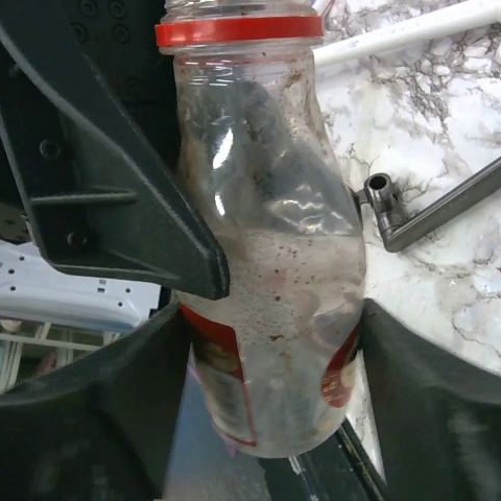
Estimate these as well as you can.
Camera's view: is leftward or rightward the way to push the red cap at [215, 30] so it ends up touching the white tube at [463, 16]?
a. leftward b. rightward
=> b
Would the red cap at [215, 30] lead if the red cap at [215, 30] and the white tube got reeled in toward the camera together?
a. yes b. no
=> a
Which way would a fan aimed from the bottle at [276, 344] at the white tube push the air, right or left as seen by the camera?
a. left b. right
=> b
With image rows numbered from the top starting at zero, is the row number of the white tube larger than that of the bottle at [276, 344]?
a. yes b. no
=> b
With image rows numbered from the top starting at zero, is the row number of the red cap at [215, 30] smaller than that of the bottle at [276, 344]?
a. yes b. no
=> a
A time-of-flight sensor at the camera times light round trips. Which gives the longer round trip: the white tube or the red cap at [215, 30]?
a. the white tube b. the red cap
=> a
